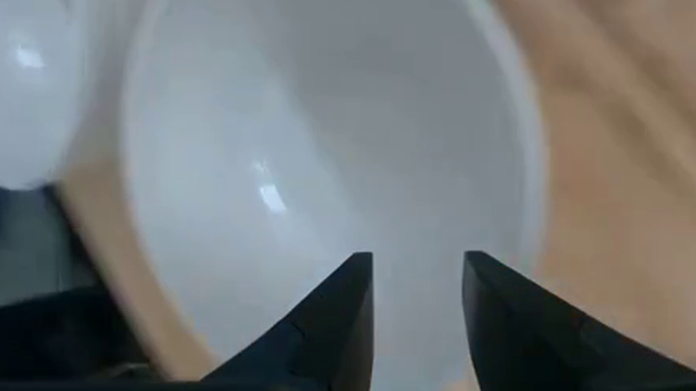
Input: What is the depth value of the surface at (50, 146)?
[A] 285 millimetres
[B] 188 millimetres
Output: [A]
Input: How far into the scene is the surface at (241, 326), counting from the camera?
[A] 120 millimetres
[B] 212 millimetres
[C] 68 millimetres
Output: [B]
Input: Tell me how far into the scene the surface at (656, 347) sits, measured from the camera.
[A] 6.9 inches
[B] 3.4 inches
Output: [A]
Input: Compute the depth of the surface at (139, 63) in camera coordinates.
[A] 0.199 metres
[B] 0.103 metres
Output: [A]
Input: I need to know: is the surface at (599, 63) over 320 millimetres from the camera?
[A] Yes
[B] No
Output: [B]
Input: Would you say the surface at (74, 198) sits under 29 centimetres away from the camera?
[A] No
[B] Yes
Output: [A]
